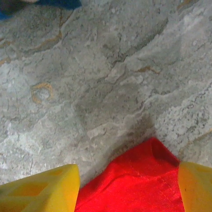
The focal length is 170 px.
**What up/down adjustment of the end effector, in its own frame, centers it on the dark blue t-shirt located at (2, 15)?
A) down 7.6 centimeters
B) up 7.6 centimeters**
B

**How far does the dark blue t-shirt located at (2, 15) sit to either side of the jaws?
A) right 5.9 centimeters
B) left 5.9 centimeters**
B

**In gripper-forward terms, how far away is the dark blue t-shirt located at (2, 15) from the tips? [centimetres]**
2.1 centimeters

